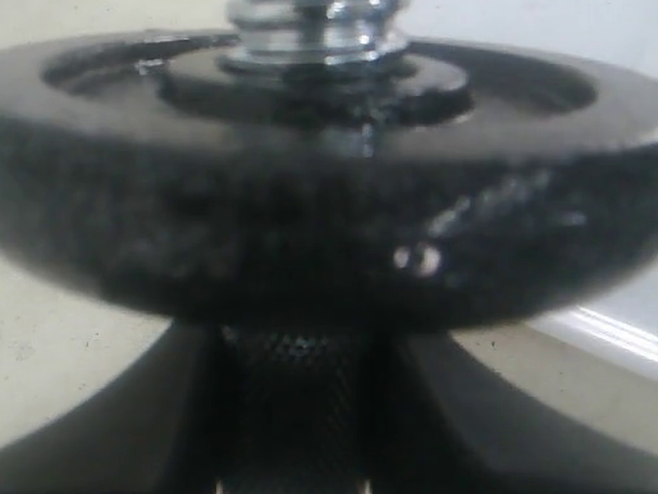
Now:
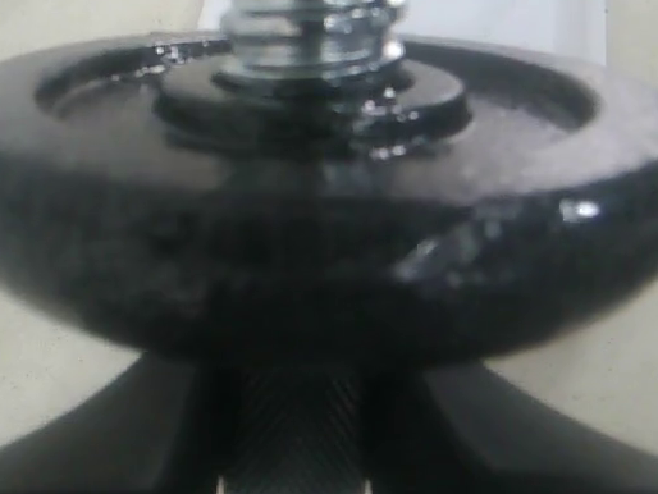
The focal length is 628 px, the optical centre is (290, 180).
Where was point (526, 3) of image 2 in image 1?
out of view
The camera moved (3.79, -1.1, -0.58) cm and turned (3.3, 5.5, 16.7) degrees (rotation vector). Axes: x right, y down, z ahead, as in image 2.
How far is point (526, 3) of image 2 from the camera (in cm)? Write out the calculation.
Match in image 1: out of view, so can't triangulate
Estimated depth ≈ 31.3 cm
